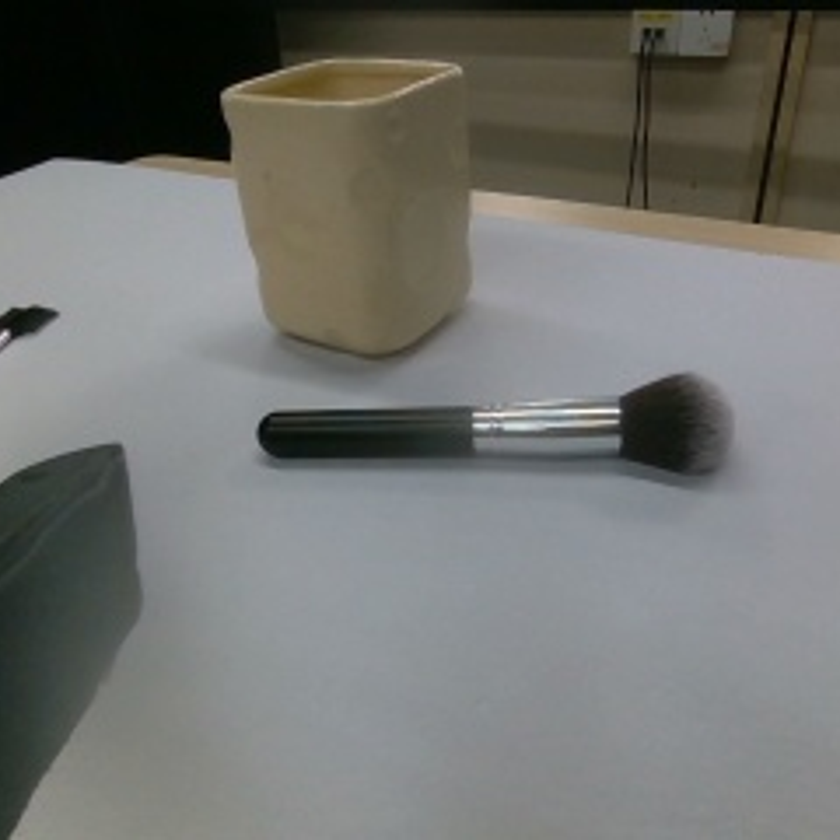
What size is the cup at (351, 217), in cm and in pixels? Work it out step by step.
True span ≈ 13.6 cm
Edges: (340, 60), (361, 353)
Apparent span = √((361 − 340)² + (353 − 60)²) = 294 px
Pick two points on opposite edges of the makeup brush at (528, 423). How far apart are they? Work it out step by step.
True span ≈ 16.0 cm
Edges: (264, 423), (729, 423)
Apparent span = 729 − 264 = 465 px
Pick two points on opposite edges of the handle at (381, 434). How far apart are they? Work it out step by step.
True span ≈ 7.6 cm
Edges: (260, 434), (470, 434)
Apparent span = 470 − 260 = 210 px
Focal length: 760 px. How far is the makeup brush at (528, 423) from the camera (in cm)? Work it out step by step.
Depth = focal length × true span / apparent span = 760 × 16.0 / 465 = 26.2 cm
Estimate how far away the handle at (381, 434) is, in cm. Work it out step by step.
Depth = focal length × true span / apparent span = 760 × 7.6 / 210 = 27.5 cm
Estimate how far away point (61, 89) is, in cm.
111.0
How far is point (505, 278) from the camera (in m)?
0.396
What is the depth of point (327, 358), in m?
0.338
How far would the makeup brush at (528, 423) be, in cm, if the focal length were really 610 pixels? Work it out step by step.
Depth = focal length × true span / apparent span = 610 × 16.0 / 465 = 21.0 cm
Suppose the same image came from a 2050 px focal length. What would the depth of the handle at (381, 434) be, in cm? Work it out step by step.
Depth = focal length × true span / apparent span = 2050 × 7.6 / 210 = 74.2 cm
